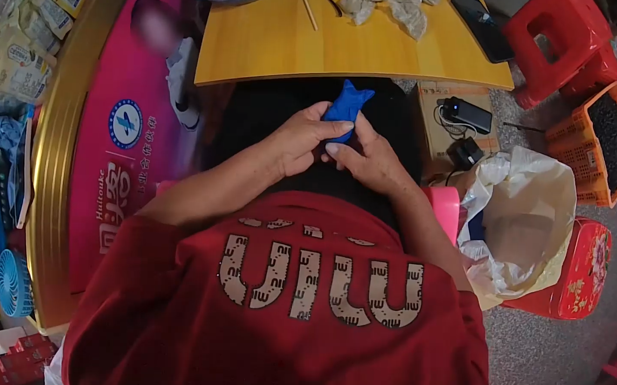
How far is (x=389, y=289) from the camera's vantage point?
19.2 cm

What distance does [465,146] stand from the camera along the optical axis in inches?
25.09

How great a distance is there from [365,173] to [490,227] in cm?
72.7

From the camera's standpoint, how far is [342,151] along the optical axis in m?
0.312

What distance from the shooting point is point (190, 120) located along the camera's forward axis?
59.5cm

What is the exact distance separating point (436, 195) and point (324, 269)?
243mm

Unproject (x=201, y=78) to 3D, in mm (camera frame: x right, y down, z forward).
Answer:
(-189, -201, 411)

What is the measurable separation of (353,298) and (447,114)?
71.4cm

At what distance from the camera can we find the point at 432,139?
701 millimetres

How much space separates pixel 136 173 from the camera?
0.428 meters

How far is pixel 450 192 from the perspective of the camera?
35.6 centimetres

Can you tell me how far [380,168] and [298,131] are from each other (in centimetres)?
10.5

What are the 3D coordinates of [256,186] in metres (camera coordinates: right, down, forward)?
(-0.061, -0.007, 0.309)

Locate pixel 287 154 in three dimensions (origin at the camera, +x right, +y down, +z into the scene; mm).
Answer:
(-23, -43, 301)

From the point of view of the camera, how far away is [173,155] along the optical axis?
21.49 inches

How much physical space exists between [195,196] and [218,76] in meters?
0.245

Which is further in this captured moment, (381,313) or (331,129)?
(331,129)

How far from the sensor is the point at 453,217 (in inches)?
13.66

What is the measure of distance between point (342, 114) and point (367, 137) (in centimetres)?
4.2
